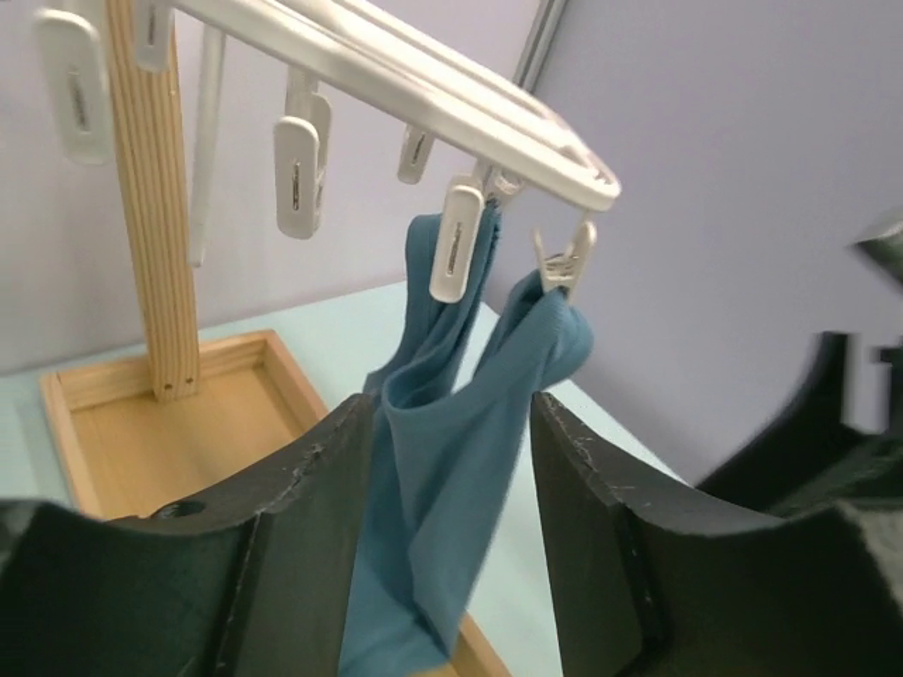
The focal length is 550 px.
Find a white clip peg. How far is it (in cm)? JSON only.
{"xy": [459, 226], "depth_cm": 23.0}
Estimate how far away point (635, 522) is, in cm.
6.7
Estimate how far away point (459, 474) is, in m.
0.354
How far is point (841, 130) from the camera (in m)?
0.563
